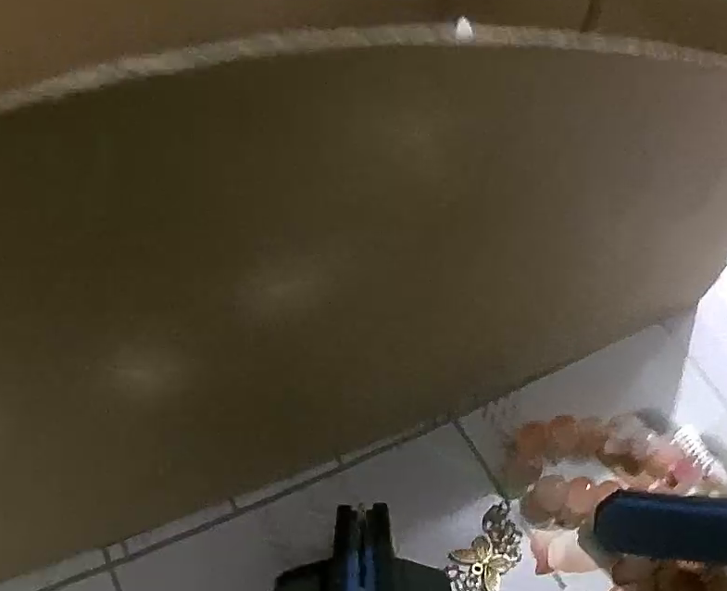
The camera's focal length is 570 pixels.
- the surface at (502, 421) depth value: 6.3 in.
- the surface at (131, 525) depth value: 4.6 in.
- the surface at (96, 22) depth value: 8.7 in.
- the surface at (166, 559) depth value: 4.7 in.
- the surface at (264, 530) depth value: 5.1 in.
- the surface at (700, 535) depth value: 4.6 in.
